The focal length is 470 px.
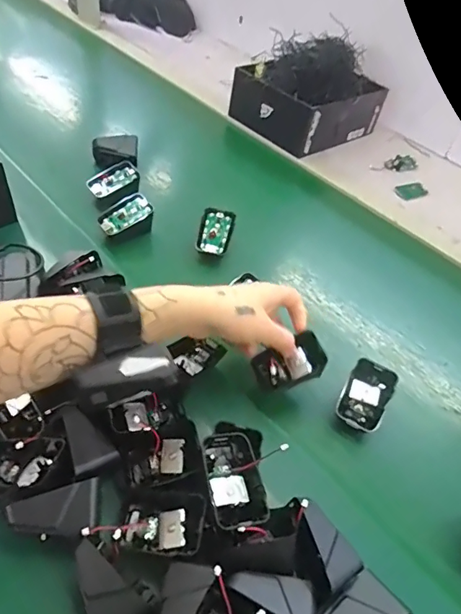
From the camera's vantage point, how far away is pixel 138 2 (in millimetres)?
1240

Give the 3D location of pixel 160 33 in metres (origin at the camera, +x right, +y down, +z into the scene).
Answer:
(-0.184, -0.717, 1.226)

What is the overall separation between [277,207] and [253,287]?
577 millimetres

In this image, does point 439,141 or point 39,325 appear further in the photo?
point 439,141

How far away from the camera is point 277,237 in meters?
1.017

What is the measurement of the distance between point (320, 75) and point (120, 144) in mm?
368

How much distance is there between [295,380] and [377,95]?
26.97 inches

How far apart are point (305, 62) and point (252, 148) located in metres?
0.175

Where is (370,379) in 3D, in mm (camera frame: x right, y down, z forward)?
(141, 73, 473)

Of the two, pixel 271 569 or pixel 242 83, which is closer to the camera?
pixel 271 569

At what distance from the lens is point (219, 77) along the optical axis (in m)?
1.144

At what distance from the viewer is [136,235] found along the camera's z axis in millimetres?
611

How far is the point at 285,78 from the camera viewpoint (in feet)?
2.621

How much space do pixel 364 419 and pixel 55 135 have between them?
35.22 inches

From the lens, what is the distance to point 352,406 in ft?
1.533

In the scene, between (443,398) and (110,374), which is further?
(443,398)

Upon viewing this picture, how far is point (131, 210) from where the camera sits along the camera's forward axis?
1.988 feet

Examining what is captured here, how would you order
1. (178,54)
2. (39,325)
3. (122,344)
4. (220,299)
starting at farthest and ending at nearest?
(178,54), (220,299), (122,344), (39,325)

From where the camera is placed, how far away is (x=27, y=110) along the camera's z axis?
94.3cm

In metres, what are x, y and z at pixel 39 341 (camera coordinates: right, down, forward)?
(-0.128, 0.023, 0.312)

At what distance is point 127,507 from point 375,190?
63.2 cm

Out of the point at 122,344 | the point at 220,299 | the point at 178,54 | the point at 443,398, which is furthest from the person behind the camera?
the point at 178,54

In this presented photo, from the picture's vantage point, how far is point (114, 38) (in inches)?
48.37
